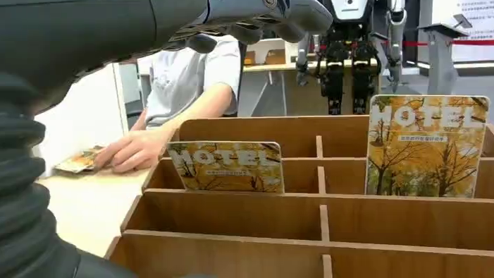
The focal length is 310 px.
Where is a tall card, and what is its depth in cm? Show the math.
Location: (426, 131)
Edge pixels: (368, 143), (481, 147)
Apparent span = sqrt((481 - 368)^2 + (147 - 143)^2) = 113 px
True span ≈ 5.6 cm
Depth = focal length * true span / apparent span = 310 * 5.6 / 113 = 15.4 cm
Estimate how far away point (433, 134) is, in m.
0.156
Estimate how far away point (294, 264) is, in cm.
13.1
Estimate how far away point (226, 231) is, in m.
0.166
